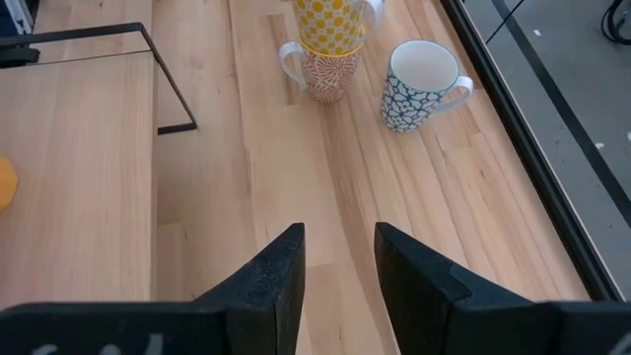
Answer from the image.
With x set to the yellow dotted mug at (x=329, y=18)'s center column, would img[:, :x] contain the patterned mug at (x=424, y=77)'s center?
no
In image coordinates where x increases rightward, what sign, positive or negative, does the horizontal displacement from the patterned mug at (x=424, y=77) to the yellow dotted mug at (x=329, y=18) have?
negative
